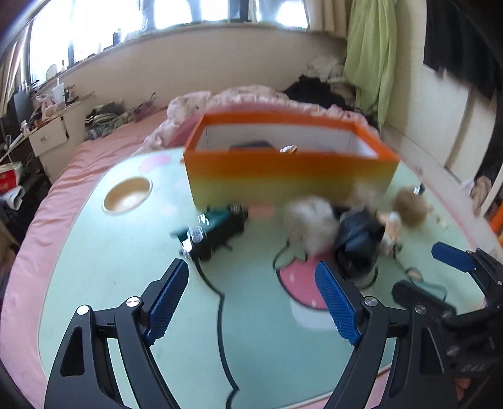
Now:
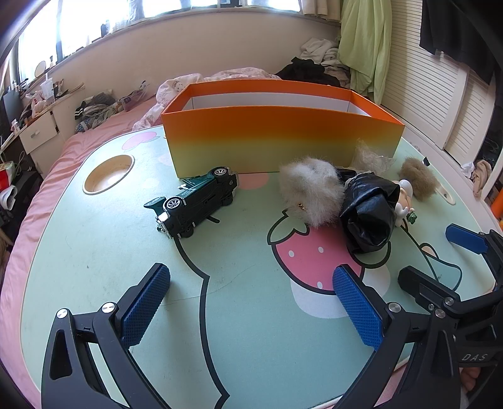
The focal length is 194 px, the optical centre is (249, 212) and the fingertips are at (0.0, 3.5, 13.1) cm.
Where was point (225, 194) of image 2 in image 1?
[238, 226]
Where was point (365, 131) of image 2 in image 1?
[362, 168]
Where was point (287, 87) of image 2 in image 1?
[294, 120]
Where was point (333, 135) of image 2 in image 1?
[331, 174]
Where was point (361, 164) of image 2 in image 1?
[357, 199]
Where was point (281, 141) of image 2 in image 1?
[286, 180]
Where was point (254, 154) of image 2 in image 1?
[262, 190]
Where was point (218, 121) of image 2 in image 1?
[231, 164]
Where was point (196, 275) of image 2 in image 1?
[214, 292]
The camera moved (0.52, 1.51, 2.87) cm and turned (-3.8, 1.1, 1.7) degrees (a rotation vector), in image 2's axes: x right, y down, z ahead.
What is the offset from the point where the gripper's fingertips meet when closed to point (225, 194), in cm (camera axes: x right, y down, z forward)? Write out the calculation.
Match in image 1: (238, 226)
Lens distortion: small
Corrected for the turn = (238, 226) rotated by (3.8, -1.1, -1.7) degrees = (235, 213)
Shift in y = 213 - 194 = 19 px
Pixels from centre = 213 - 212 = 1 px
Depth = (focal length * move down - pixels from centre * move ahead) / shift = (194 * 1.51 - 1 * 2.87) / 19 = (292.94 - 2.87) / 19 = 290.07 / 19 = 15.3 cm
Right of the camera = (x - centre x) * depth / focal length = (225 - 249) * 15.3 / 194 = -1.9 cm
Down from the camera = (y - centre y) * depth / focal length = (194 - 212) * 15.3 / 194 = -1.4 cm
Offset = (right, down, depth) - fingertips = (-1.9, -1.4, 15.3) - (0.0, 3.5, 13.1) = (-1.9, -4.9, 2.2) cm
Between the fingers? no
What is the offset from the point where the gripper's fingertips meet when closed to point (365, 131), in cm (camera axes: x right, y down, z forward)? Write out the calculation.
Match in image 1: (362, 168)
Lens distortion: too large to triangulate
Depth: about 14.7 cm
Right of the camera: about 10.8 cm
Down from the camera: about -7.5 cm
Offset = (right, down, depth) - fingertips = (10.8, -7.5, 14.7) - (0.0, 3.5, 13.1) = (10.8, -11.0, 1.6) cm
Between the fingers? no
